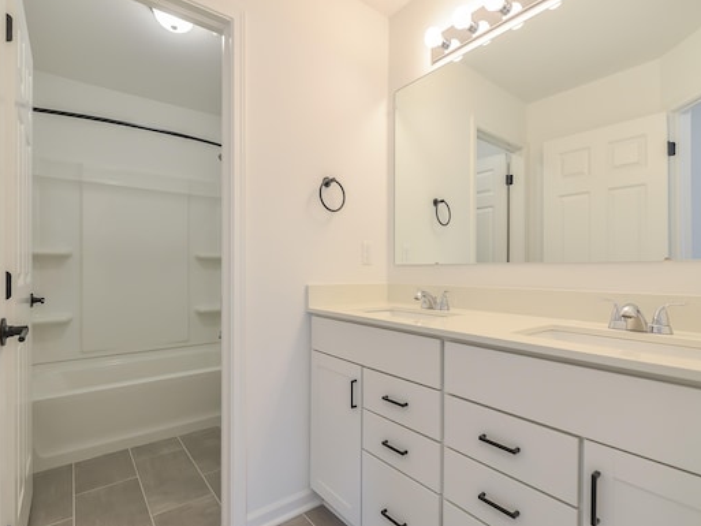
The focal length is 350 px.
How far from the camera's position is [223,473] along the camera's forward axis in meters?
1.36

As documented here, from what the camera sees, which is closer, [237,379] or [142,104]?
[237,379]

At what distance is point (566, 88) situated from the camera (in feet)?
4.46

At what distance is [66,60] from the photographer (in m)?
2.20

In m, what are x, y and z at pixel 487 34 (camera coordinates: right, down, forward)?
(0.59, -0.99, 1.57)

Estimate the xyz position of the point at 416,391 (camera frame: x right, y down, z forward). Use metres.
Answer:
(0.20, 0.40, 1.09)

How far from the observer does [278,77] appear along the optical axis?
1503 millimetres

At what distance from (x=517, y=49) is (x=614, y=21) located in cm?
33

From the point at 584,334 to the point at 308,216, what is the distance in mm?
1122

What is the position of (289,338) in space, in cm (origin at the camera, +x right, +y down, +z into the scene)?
(-28, 33, 151)

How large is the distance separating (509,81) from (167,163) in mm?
2530

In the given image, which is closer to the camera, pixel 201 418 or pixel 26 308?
pixel 26 308

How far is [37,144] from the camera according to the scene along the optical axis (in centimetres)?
227

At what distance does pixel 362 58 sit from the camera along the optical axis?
183cm

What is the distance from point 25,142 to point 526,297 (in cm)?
200

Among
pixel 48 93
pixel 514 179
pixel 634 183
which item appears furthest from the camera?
pixel 48 93

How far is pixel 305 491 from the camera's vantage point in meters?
1.52

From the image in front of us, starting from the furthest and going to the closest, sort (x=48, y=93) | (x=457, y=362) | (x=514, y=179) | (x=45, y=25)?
(x=48, y=93) → (x=45, y=25) → (x=514, y=179) → (x=457, y=362)

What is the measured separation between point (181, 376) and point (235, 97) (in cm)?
173

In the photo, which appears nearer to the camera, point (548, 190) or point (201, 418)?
point (548, 190)

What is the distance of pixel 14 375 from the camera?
1.06m

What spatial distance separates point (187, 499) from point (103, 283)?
173cm

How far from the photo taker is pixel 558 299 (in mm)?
1307
